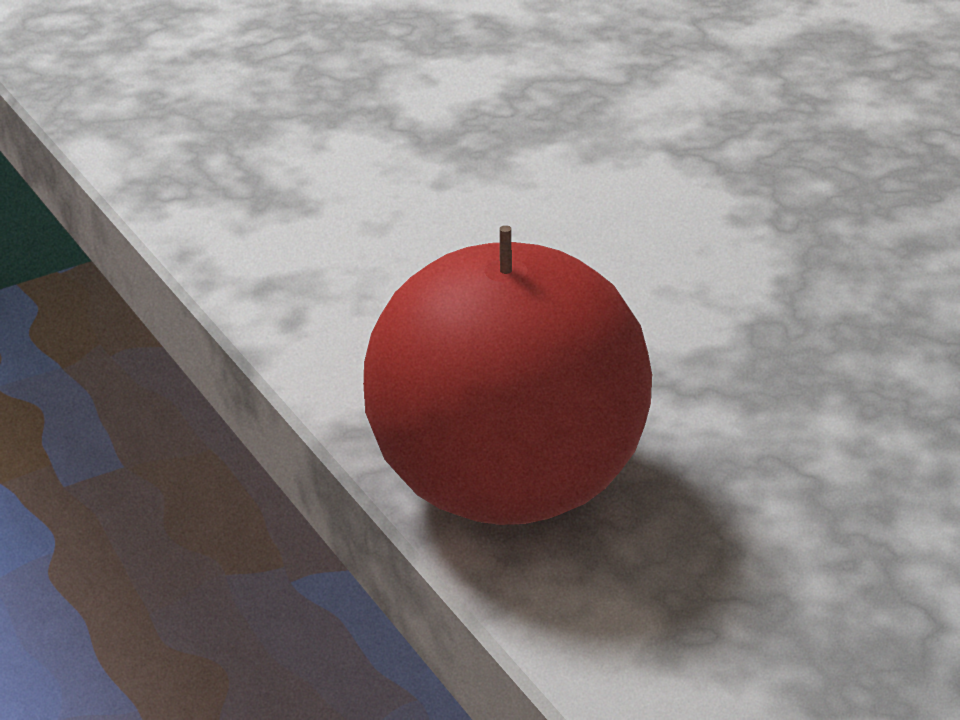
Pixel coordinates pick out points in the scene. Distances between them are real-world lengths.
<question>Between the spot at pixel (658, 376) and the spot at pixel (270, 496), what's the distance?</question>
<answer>approx. 1165 millimetres</answer>
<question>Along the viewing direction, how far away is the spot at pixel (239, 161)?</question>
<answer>approx. 536 millimetres</answer>
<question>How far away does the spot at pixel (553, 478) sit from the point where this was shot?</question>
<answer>approx. 374 millimetres</answer>
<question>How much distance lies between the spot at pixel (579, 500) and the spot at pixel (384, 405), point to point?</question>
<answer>approx. 46 millimetres</answer>
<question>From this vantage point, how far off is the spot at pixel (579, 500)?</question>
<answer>approx. 386 millimetres</answer>
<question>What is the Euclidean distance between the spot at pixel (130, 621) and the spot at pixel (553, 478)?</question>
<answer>approx. 1139 millimetres</answer>
